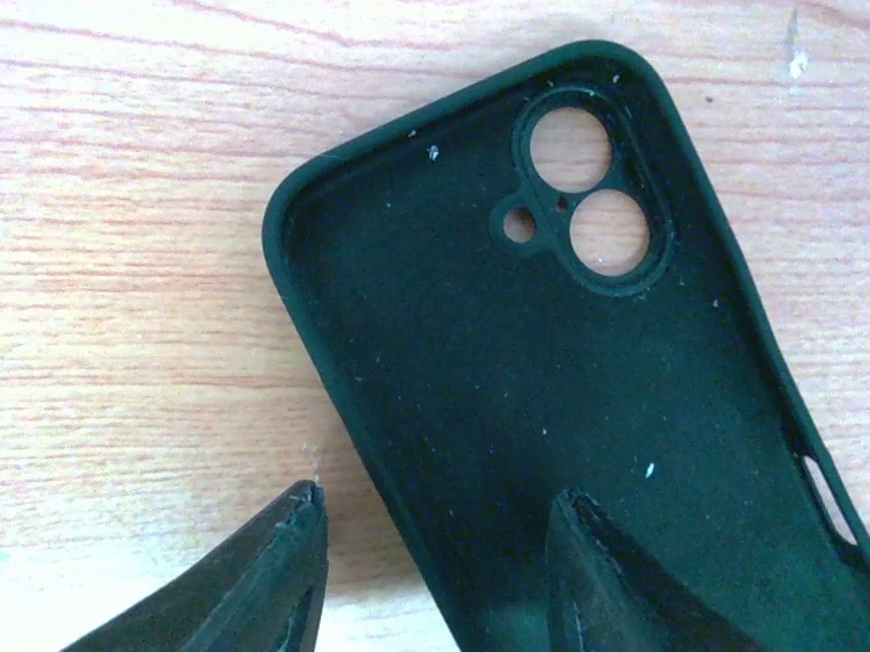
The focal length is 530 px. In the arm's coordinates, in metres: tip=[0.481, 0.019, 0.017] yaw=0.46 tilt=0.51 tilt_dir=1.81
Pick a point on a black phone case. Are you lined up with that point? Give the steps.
Black phone case: at (499, 376)
Going straight down, the gripper lands at: (441, 502)
Gap right in the image ≈ 0.010 m
Gap up in the image ≈ 0.023 m
Image right, in the arm's axes = (cos(yaw), sin(yaw)) = (cos(0.46), sin(0.46)) = (0.896, 0.444)
Image up, in the arm's axes = (-sin(yaw), cos(yaw)) = (-0.444, 0.896)
Move = gap right × image right + gap up × image up = 0.010 × (0.896, 0.444) + 0.023 × (-0.444, 0.896) = (-0.001, 0.025) m
New position = tip + move = (0.481, 0.019) + (-0.001, 0.025) = (0.480, 0.044) m
Distance to move = √((-0.001)² + 0.025²) = 0.025 m
Lined up (within 0.02 m)? 0.025 ≥ 0.02, so no
